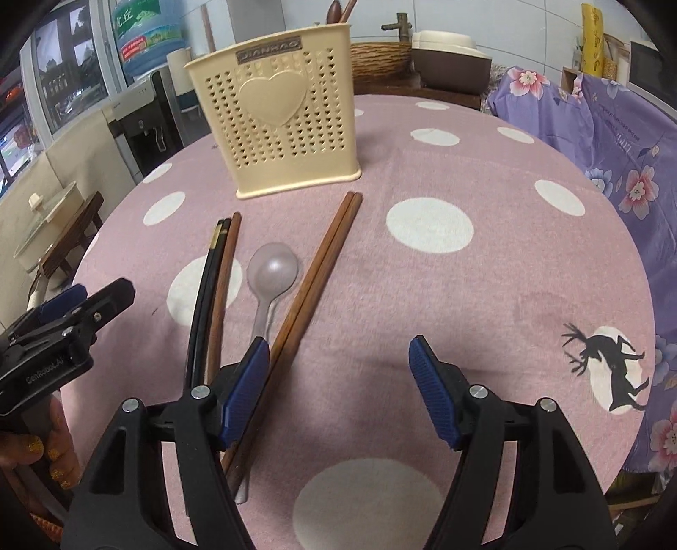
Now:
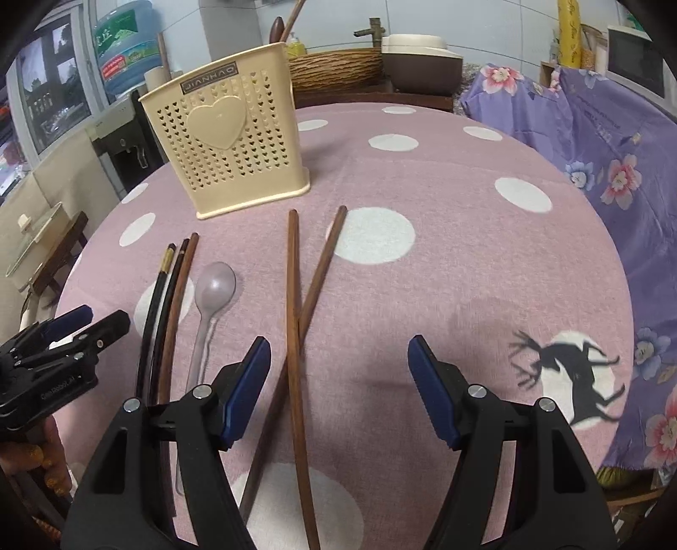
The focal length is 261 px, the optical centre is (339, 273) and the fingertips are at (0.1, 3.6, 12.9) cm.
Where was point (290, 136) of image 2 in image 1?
[349, 119]
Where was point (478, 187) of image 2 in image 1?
[520, 187]
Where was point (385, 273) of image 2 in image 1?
[451, 262]
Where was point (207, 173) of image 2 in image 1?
[254, 150]
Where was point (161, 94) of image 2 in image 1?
[212, 61]
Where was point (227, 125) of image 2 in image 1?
[283, 101]
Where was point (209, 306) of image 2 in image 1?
[267, 290]
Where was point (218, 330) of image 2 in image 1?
[277, 316]
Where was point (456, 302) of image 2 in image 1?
[517, 294]
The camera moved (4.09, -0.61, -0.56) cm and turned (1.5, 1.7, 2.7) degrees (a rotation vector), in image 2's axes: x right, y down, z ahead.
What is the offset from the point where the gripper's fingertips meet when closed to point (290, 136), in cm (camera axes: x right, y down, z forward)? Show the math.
Match in image 1: (349, 119)
Lens distortion: too large to triangulate
Estimated depth ≈ 21.2 cm
Right of the camera ≈ -4.4 cm
Down from the camera ≈ -12.5 cm
From the fingertips = (right, down, depth) - fingertips = (-4.4, -12.5, 21.2) - (0.1, 3.6, 12.9) = (-4.5, -16.1, 8.3) cm
Between the fingers? no
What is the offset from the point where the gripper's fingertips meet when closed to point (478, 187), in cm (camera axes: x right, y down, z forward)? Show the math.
Match in image 1: (520, 187)
Lens distortion: too large to triangulate
Estimated depth ≈ 23.4 cm
Right of the camera ≈ 14.6 cm
Down from the camera ≈ -9.0 cm
From the fingertips = (right, down, depth) - fingertips = (14.6, -9.0, 23.4) - (0.1, 3.6, 12.9) = (14.5, -12.6, 10.5) cm
Between the fingers? no
